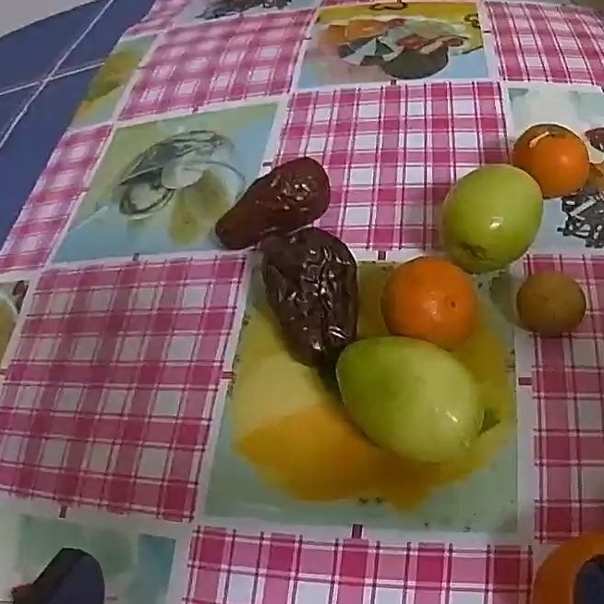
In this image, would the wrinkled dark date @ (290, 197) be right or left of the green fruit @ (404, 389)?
left
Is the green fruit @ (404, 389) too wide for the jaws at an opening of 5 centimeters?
No.
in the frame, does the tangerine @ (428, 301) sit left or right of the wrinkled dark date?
right
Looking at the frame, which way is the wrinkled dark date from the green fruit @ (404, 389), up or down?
up
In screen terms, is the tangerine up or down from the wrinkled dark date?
down
